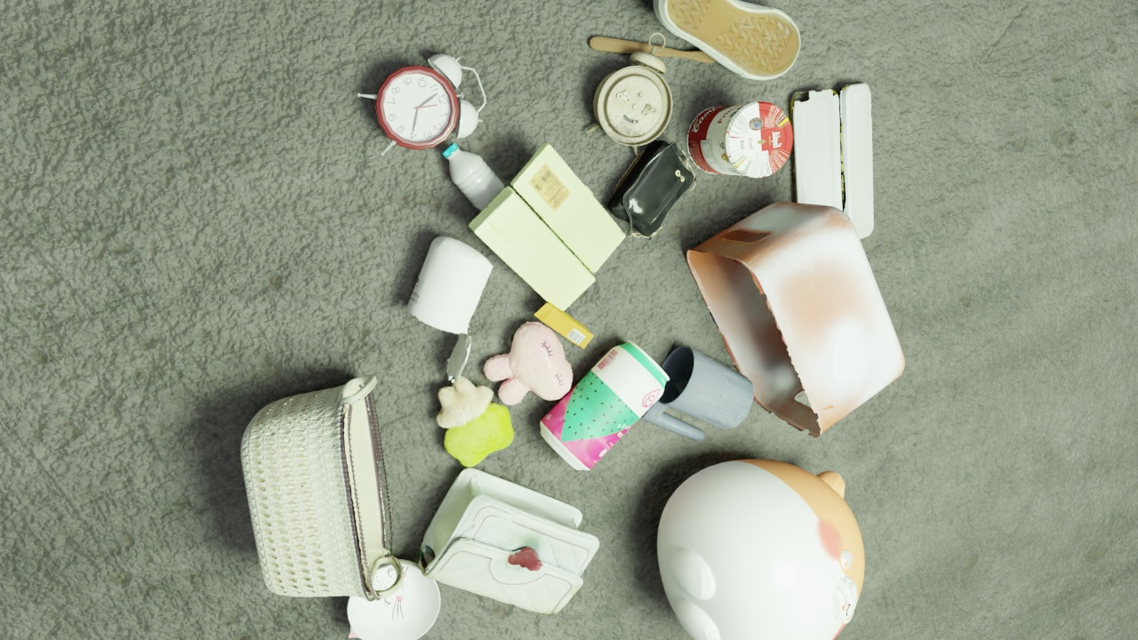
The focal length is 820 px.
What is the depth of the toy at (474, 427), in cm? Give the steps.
Endpoints: (457, 378), (500, 450)
Physical size ≈ 10.6 cm
Size in pixels = √((500 − 457)² + (450 − 378)²) = 84 px
Distance = focal length × physical size ÷ size in pixels = 820 × 10.6 ÷ 84 = 103.5 cm
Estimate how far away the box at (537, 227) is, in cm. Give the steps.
Endpoints: (499, 192), (593, 283)
Physical size ≈ 15.7 cm
Size in pixels = √((593 − 499)² + (283 − 192)²) = 131 px
Distance = focal length × physical size ÷ size in pixels = 820 × 15.7 ÷ 131 = 98.3 cm
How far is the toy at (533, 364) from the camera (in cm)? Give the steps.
Endpoints: (483, 367), (571, 367)
Physical size ≈ 11.2 cm
Size in pixels = 571 − 483 = 88 px
Distance = focal length × physical size ÷ size in pixels = 820 × 11.2 ÷ 88 = 104.4 cm
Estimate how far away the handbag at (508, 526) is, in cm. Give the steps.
Endpoints: (430, 522), (583, 583)
Physical size ≈ 21.1 cm
Size in pixels = √((583 − 430)² + (583 − 522)²) = 165 px
Distance = focal length × physical size ÷ size in pixels = 820 × 21.1 ÷ 165 = 104.9 cm
